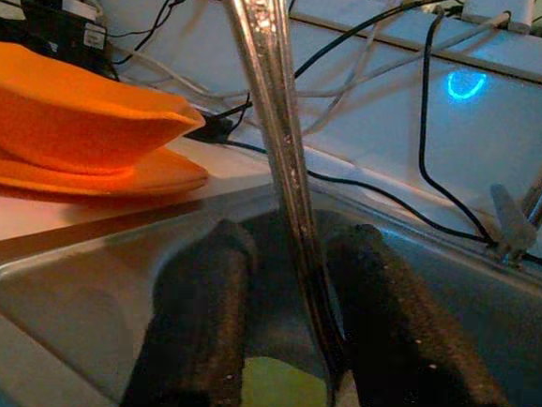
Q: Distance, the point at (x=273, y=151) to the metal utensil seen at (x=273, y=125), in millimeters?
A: 6 millimeters
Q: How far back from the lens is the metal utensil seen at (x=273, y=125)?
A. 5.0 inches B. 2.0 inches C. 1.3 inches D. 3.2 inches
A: D. 3.2 inches
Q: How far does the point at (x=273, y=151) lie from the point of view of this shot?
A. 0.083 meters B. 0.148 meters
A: A. 0.083 meters
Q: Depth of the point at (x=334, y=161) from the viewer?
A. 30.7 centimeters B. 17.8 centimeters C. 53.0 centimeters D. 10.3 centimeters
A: C. 53.0 centimeters
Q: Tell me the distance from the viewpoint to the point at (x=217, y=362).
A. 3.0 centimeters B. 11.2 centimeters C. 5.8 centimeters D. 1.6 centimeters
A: C. 5.8 centimeters
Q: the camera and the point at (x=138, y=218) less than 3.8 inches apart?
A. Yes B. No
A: B. No
